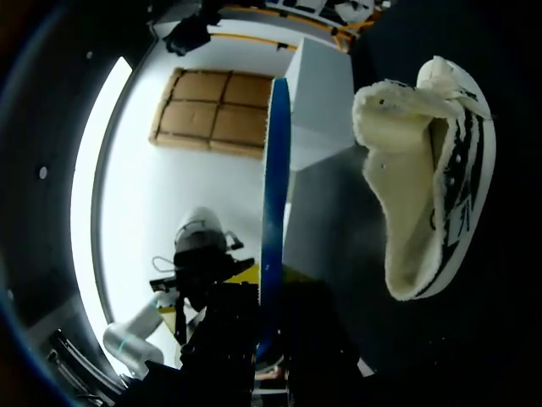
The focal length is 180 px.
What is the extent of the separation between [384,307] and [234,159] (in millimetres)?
1452

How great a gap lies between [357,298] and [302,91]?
0.39 meters

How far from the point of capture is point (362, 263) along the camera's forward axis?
0.25m

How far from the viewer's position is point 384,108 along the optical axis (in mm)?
109

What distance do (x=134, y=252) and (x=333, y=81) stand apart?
6.114ft

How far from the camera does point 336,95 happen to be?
1.063ft

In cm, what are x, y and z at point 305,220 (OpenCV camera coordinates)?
(10.4, 5.7, 53.7)

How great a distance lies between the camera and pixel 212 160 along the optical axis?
143.7 centimetres

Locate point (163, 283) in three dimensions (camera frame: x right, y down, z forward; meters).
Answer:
(-0.129, 0.099, 0.172)

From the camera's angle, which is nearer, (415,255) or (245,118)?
(415,255)

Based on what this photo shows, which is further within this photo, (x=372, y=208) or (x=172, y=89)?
(x=172, y=89)

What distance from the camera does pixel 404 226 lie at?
14.2cm

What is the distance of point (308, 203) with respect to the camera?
535 millimetres

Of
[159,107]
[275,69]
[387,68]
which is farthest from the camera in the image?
[275,69]

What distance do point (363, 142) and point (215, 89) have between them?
1627 millimetres

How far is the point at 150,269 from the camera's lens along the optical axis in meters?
1.30

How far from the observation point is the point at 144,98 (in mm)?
1325

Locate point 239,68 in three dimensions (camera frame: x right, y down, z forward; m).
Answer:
(-0.310, -1.296, 1.388)

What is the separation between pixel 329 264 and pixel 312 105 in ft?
1.08

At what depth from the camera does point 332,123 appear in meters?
0.32

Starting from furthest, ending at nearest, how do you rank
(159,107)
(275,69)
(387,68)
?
(275,69) → (159,107) → (387,68)

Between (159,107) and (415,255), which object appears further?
(159,107)

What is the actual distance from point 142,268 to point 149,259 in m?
0.13
